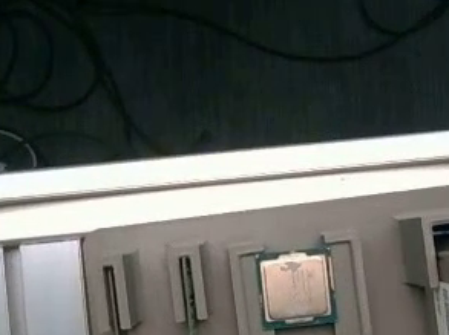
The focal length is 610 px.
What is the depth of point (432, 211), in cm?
31.1
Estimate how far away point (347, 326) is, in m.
0.302
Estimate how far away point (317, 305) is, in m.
0.298
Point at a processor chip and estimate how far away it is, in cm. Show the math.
Location: (296, 277)
Edge pixels: (293, 253), (300, 326)
Span in pixels = sqrt((300 - 293)**2 + (326 - 253)**2) = 73 px
Real span ~ 3.6 cm
Depth = focal length * real span / span in pixels = 610 * 3.6 / 73 = 30.1 cm
